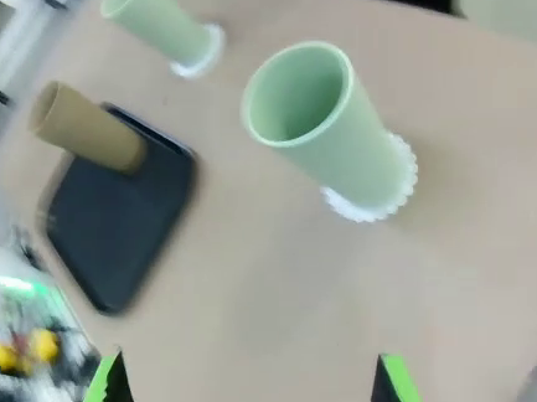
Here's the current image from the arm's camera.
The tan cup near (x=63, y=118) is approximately 7.1 cm in width.
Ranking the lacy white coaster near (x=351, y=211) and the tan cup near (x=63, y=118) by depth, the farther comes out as the tan cup.
